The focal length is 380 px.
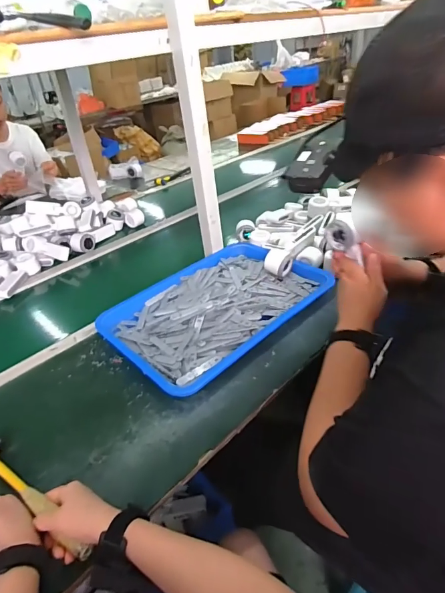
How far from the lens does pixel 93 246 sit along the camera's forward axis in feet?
3.95

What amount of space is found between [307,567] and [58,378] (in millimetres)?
910

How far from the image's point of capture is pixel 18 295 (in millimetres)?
1056

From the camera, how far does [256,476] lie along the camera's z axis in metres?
0.72

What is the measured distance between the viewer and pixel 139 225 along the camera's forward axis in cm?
133.2

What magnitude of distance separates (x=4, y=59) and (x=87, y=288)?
1.13 metres

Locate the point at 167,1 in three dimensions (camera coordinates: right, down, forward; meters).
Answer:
(-0.107, -0.574, 0.731)

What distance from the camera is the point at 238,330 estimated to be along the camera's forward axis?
745 millimetres

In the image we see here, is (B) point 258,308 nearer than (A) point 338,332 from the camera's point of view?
No

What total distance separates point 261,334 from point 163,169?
1.42m

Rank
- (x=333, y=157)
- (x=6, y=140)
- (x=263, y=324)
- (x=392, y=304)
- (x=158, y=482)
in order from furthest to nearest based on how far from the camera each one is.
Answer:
1. (x=6, y=140)
2. (x=263, y=324)
3. (x=392, y=304)
4. (x=158, y=482)
5. (x=333, y=157)

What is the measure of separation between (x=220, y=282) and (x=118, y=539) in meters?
0.56

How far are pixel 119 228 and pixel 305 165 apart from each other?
95.0 cm

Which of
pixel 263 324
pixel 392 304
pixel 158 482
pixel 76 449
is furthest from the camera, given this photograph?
pixel 263 324

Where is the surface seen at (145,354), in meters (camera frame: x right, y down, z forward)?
(-0.149, 0.114, 0.730)

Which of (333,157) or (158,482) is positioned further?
(158,482)

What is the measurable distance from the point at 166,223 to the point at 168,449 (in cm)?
91.8

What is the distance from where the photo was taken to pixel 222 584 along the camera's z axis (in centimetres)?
38.2

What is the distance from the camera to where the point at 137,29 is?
2.402 feet

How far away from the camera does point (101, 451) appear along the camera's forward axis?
0.60m

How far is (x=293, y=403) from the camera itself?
699 mm

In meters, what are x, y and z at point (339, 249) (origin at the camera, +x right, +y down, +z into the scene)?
(0.216, -0.087, 0.691)

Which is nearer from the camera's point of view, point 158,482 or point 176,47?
point 158,482
